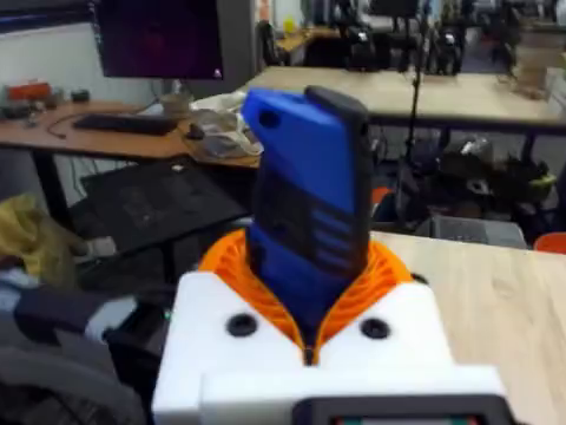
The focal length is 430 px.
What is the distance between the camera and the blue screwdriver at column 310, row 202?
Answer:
The range from the camera to the blue screwdriver at column 310, row 202 is 6 in.
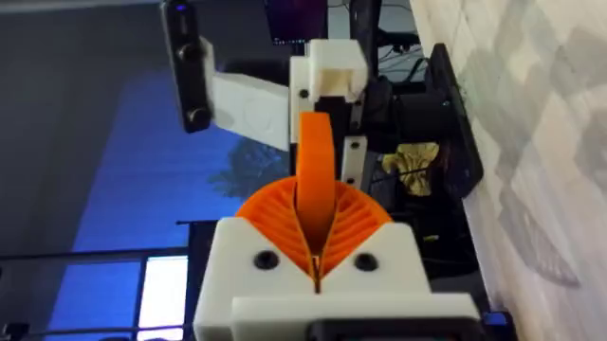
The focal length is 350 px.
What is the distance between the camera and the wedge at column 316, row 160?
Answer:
The range from the camera to the wedge at column 316, row 160 is 7 in.
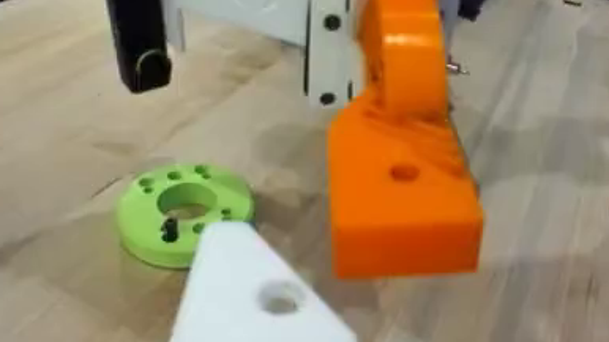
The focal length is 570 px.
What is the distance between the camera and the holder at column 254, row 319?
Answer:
The range from the camera to the holder at column 254, row 319 is 5 in.
